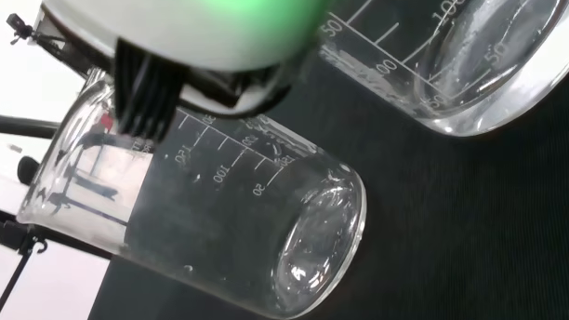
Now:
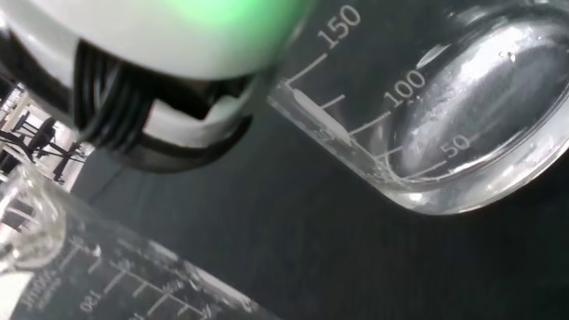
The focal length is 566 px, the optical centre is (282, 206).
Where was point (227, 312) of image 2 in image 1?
[298, 160]
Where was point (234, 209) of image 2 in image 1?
[314, 83]
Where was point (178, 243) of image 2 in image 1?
hidden
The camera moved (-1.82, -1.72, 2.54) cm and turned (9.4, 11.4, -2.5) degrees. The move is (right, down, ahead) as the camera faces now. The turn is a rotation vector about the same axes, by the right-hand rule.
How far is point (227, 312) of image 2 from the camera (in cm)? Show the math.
Match in image 1: (298, 160)
Lens distortion: small
Corrected for the turn = (298, 160) rotated by (-9.4, -11.4, 2.5) degrees = (184, 252)
Disparity in y = 252 - 312 = -60 px
Pixels from centre = 252 - 206 = 46 px
Depth = (focal length * move down - pixels from centre * move ahead) / disparity = (566 * (-1.72) - 46 * 2.54) / (-60) = (-973.52 - 116.84) / (-60) = -1090.36 / (-60) = 18.2 cm
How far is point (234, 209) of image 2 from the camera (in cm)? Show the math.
Match in image 1: (314, 83)
Lens distortion: small
Corrected for the turn = (314, 83) rotated by (-9.4, -11.4, 2.5) degrees = (204, 176)
Disparity in y = 176 - 209 = -33 px
Pixels from centre = 176 - 206 = -30 px
Depth = (focal length * move down - pixels from centre * move ahead) / disparity = (566 * (-1.72) - (-30) * 2.54) / (-33) = (-973.52 - (-76.2)) / (-33) = -897.32 / (-33) = 27.2 cm
